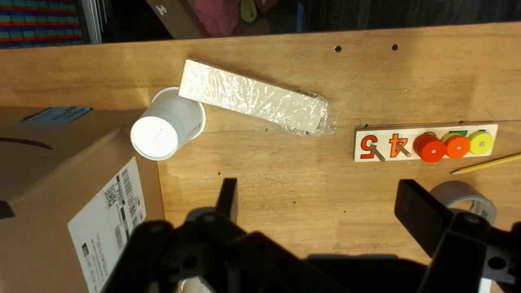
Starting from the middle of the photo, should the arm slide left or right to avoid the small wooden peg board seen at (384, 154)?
left
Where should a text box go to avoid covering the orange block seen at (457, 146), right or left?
left
